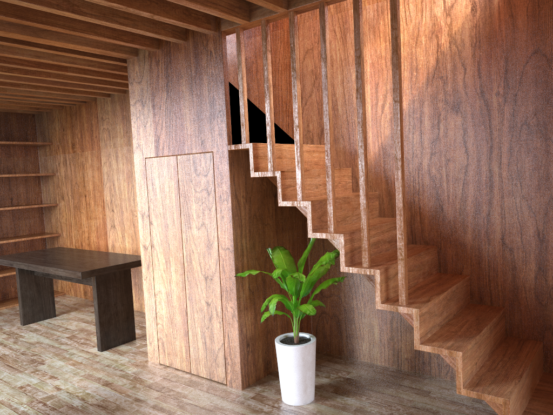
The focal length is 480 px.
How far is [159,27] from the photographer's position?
2.98 meters

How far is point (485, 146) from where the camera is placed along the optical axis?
2868 millimetres

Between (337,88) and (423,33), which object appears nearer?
(423,33)

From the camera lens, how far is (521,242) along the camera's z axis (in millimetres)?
2794

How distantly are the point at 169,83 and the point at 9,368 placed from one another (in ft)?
8.27

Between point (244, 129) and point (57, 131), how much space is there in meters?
3.86

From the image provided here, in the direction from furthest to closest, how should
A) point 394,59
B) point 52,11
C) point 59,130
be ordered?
point 59,130
point 52,11
point 394,59

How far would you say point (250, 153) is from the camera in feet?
9.52

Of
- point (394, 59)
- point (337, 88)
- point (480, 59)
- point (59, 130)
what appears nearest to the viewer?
point (394, 59)

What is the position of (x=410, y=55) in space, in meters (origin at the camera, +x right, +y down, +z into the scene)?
(0.81, -1.00, 3.10)

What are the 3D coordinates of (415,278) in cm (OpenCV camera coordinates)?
(77, 40, 282)

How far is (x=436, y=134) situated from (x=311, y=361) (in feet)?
5.30

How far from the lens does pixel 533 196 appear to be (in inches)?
108

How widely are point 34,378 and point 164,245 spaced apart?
1.36 meters

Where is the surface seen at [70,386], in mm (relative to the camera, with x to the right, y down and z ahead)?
(-1481, 1221, 3317)

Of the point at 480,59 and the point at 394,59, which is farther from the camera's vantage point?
the point at 480,59

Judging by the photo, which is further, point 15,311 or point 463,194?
point 15,311

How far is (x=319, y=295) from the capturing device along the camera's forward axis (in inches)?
146

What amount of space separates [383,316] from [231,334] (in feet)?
3.54

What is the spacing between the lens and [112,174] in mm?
5232

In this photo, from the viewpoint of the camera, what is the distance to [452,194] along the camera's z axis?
3011 millimetres

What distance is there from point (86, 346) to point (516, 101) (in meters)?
3.77

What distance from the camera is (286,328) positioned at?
3.51m
